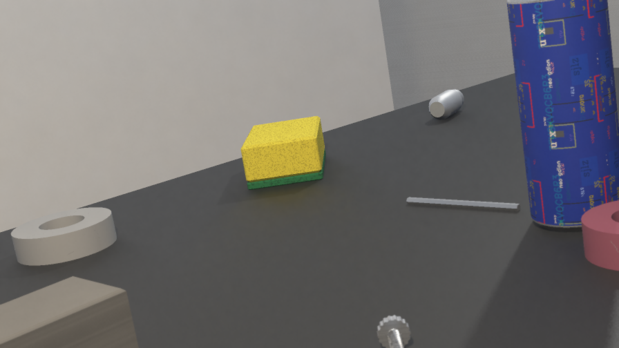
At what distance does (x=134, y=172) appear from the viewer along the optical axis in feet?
3.631

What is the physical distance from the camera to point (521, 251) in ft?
1.674

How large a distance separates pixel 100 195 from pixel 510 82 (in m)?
0.480

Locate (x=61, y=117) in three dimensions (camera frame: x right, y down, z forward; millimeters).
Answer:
(-274, -63, 1047)

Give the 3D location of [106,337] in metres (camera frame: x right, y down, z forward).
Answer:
(-0.087, 0.070, 0.404)

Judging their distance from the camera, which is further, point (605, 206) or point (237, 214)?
point (237, 214)

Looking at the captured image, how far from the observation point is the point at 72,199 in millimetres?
1062

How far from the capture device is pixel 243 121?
1194 mm

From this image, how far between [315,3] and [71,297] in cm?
89.2

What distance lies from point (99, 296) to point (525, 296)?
0.647 ft

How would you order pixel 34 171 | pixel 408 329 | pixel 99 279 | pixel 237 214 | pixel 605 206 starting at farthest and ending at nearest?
pixel 34 171 → pixel 237 214 → pixel 99 279 → pixel 605 206 → pixel 408 329

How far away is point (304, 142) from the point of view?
29.04 inches

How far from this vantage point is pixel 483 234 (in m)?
0.549

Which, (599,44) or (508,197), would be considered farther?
(508,197)

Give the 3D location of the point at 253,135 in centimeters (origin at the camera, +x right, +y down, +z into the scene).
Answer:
(-4.7, -3.2, 78.1)

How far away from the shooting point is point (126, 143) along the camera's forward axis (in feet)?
3.599

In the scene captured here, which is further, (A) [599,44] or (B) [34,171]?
(B) [34,171]

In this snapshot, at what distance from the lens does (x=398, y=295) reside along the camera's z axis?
47.6 centimetres

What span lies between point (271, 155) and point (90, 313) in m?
0.356

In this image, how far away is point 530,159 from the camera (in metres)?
0.532

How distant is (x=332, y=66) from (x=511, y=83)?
306 millimetres

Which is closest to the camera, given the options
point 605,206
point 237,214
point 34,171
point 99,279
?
point 605,206

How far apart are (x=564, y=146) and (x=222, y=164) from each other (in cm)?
41.3
